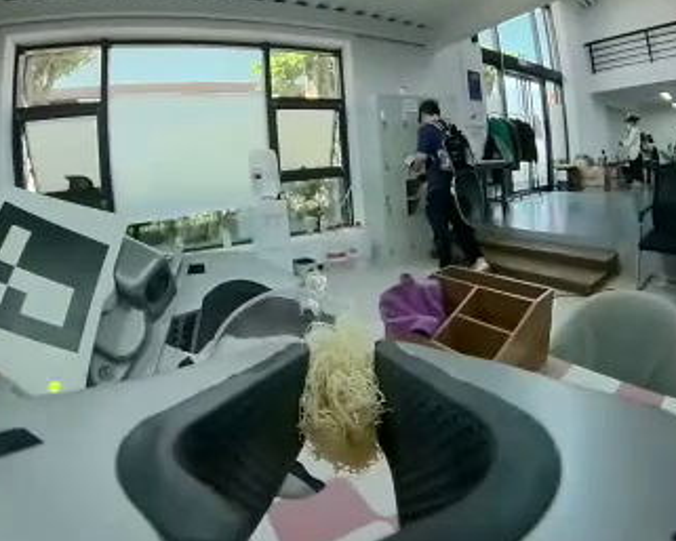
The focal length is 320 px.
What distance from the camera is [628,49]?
3.34 meters

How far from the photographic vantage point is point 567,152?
479.7 centimetres

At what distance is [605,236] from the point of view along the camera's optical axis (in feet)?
8.36

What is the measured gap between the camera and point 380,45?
3.09 m

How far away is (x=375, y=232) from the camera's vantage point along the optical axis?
3.31 m

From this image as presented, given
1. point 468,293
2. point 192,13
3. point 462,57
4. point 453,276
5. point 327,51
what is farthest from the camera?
point 462,57

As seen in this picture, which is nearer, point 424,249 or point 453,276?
point 453,276

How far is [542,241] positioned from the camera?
2.78 m

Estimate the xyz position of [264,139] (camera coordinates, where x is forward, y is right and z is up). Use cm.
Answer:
(320.2, -82.0, 139.1)

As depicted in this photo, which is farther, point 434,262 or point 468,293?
point 434,262

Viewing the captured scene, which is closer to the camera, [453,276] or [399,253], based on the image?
[453,276]

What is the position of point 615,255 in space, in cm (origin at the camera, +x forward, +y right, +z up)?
(220.7, 233.9, -0.7)

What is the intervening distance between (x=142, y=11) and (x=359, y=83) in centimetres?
237.5

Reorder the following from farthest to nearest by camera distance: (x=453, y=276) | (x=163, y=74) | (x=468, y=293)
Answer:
(x=163, y=74) → (x=453, y=276) → (x=468, y=293)

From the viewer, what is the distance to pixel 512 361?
1.235ft

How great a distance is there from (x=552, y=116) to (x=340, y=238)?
4.61m

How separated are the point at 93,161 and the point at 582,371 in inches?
142.26

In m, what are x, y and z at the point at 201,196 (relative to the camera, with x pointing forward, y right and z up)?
(3.094, -1.427, 0.716)

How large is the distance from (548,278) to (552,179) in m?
3.62

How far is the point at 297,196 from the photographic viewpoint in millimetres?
3556

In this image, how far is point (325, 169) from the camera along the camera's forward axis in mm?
3588

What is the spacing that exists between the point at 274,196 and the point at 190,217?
3.160 feet

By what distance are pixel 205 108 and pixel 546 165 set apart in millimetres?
5451
